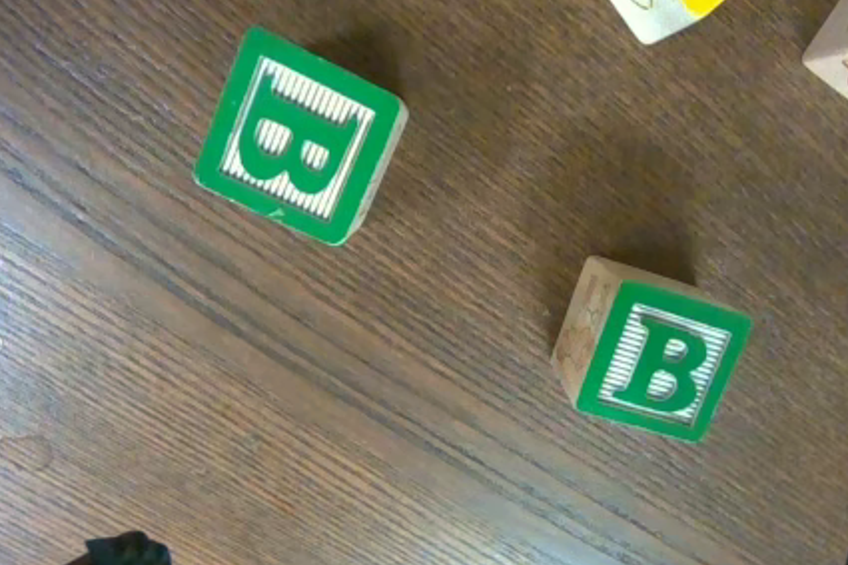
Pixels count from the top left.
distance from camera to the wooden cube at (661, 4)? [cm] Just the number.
12.7
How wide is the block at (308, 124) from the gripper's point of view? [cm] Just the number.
3.2
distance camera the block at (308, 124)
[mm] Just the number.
120
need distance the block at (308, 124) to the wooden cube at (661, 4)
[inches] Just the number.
2.9
